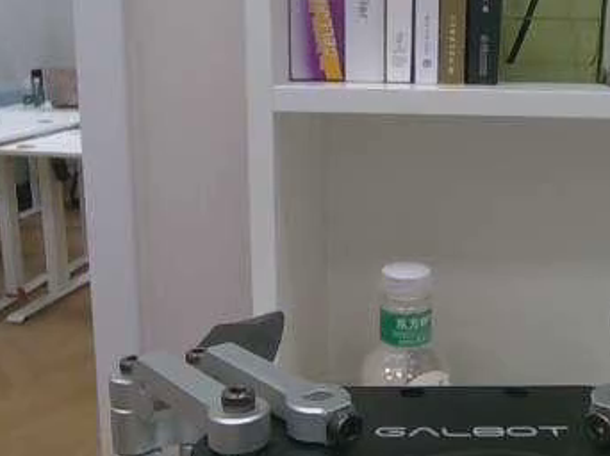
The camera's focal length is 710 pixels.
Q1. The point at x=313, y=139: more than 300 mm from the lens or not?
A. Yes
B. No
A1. A

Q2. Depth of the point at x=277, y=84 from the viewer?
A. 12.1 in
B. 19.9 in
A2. B

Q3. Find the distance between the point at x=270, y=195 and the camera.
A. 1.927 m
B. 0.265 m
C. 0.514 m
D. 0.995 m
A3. C

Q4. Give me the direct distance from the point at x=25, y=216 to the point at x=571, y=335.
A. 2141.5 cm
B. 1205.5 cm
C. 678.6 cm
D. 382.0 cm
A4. D

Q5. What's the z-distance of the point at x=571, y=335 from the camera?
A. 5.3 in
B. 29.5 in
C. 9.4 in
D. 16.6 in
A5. B

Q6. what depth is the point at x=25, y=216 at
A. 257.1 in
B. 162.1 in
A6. B

